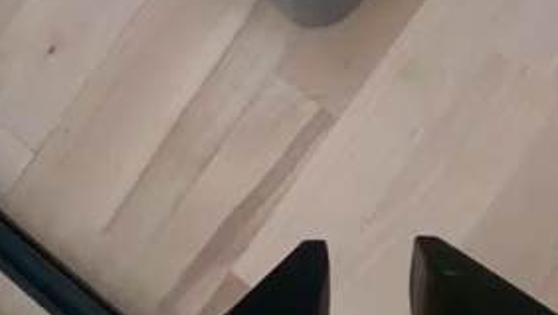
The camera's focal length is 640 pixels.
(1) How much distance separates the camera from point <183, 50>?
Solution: 38 cm.
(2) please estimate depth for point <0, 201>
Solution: 39 cm.
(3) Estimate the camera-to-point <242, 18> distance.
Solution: 38 cm.
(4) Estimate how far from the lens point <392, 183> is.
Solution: 35 cm.
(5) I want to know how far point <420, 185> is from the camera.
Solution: 35 cm.
